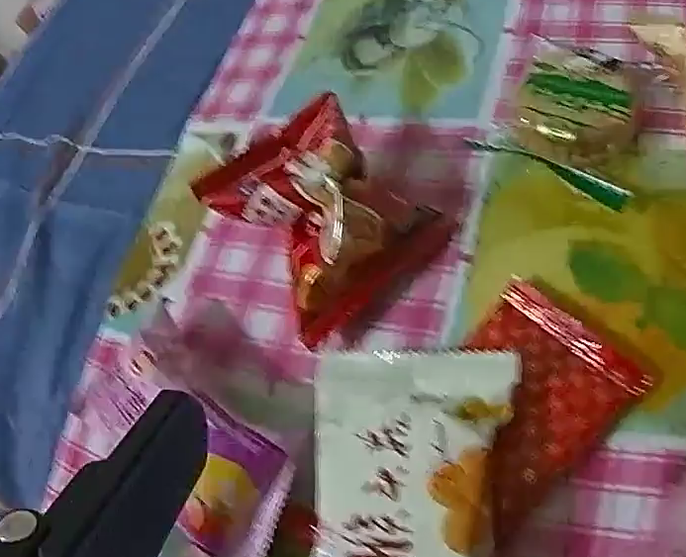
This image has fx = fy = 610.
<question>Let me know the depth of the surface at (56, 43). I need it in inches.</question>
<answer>Looks like 18 inches.</answer>
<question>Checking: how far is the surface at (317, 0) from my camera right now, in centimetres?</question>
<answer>It's about 33 centimetres away.</answer>
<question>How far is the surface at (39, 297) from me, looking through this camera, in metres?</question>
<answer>0.31 metres or so.</answer>
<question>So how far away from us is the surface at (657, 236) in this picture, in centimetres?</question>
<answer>Approximately 20 centimetres.</answer>
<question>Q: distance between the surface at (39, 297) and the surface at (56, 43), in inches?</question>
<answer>Estimated: 10 inches.</answer>
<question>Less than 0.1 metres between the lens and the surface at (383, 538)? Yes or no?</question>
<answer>no</answer>
